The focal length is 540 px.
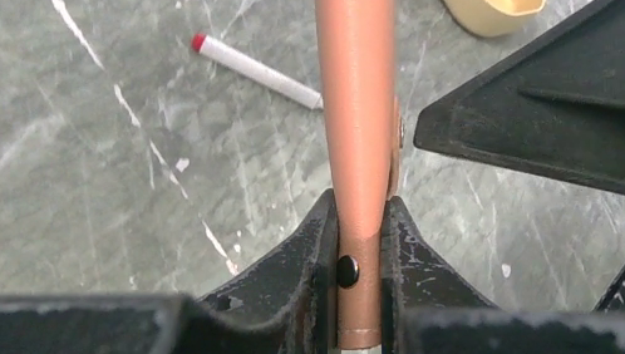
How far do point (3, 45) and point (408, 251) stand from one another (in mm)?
310

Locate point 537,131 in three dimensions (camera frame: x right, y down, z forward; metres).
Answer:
(0.066, -0.013, 0.151)

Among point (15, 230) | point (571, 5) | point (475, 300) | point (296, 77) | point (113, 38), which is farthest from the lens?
point (571, 5)

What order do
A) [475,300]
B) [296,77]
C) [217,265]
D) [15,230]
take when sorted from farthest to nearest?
[296,77] → [217,265] → [15,230] → [475,300]

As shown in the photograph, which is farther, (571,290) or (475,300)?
(571,290)

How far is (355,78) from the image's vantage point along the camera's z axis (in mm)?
120

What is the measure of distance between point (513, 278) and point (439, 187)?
0.089 metres

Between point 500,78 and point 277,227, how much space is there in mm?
214

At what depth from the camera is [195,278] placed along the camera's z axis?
0.315 meters

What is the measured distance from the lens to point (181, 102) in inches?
14.03

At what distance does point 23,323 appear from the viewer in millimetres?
37

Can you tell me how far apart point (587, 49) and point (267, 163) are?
244 millimetres

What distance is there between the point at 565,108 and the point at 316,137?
247 mm

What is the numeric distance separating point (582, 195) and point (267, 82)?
0.994ft

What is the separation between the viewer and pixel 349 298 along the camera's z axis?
10.4 centimetres

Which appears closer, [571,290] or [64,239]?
[64,239]

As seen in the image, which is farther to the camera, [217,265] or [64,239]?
[217,265]

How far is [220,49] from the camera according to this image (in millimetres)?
371

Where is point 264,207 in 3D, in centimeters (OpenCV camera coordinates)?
(-2.9, 1.9, 34.8)

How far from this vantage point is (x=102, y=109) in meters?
0.335

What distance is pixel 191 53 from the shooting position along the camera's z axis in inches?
14.70

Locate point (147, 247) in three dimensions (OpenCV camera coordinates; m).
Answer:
(-0.088, 0.038, 0.313)

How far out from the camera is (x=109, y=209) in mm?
314
